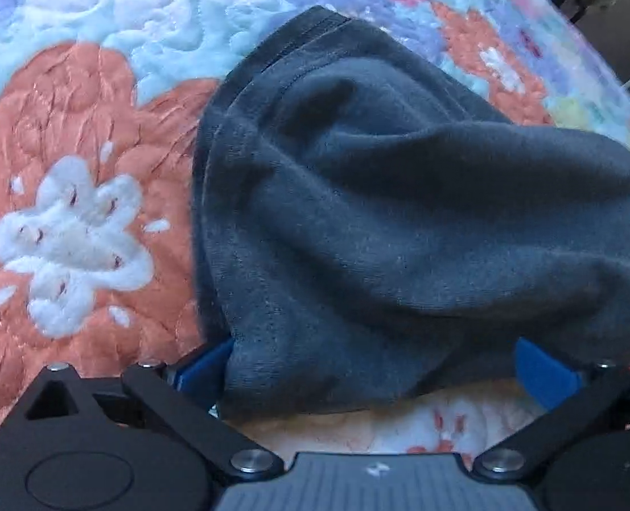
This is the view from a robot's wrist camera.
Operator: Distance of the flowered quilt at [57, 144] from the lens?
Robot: around 5.5 in
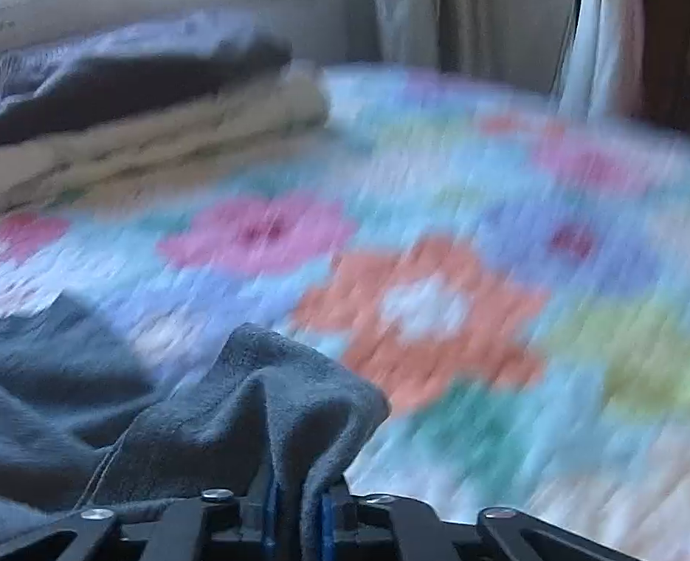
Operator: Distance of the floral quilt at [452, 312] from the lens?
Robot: around 13.5 in
